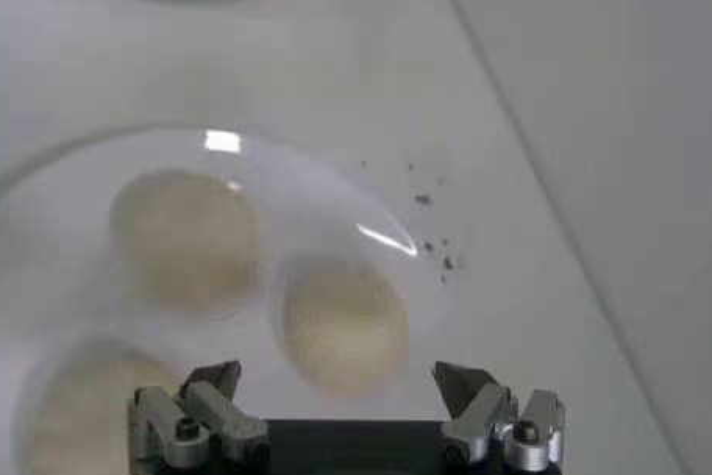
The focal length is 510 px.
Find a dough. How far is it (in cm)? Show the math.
Pixel: (345, 322)
Endpoints: (322, 269), (370, 389)
Span in pixels = √((370 - 322)² + (389 - 269)²) = 129 px
True span ≈ 8.4 cm
Depth = focal length × true span / span in pixels = 510 × 8.4 / 129 = 33.2 cm
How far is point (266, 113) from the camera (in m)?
0.369
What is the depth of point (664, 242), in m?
0.400
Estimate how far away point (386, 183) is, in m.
0.388
